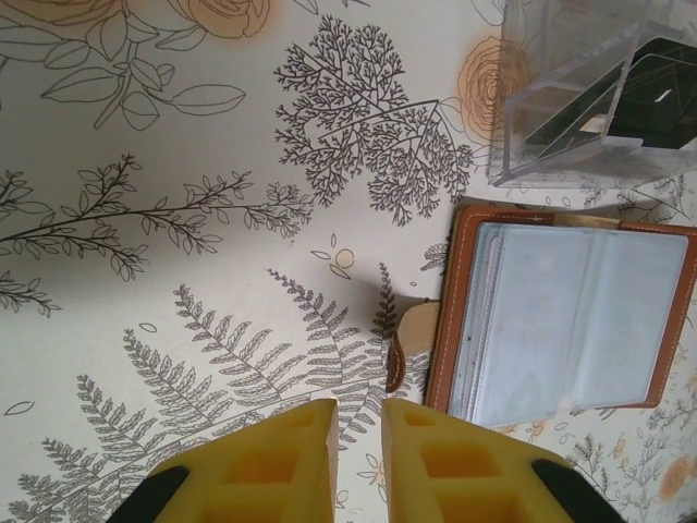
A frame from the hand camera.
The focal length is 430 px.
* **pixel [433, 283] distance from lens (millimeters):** 176
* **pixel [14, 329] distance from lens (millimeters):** 113
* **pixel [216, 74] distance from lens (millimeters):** 121
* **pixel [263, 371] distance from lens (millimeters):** 150
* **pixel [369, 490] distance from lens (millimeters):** 187
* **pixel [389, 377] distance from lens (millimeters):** 173
